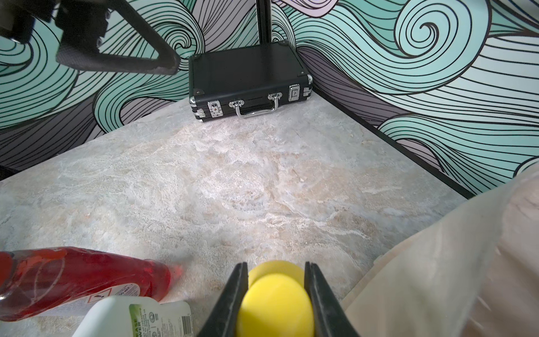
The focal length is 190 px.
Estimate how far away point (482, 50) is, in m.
0.285
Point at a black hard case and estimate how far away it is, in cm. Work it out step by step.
Pixel: (249, 73)
Edge pixels: (189, 90), (307, 71)
Size in the image = √((307 - 189)² + (90 - 71)²) = 120 px
Real size ≈ 29.3 cm
Depth = focal length · real size / size in the image = 190 · 29.3 / 120 = 46.4 cm
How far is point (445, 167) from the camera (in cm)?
39.7
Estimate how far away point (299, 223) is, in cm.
33.3
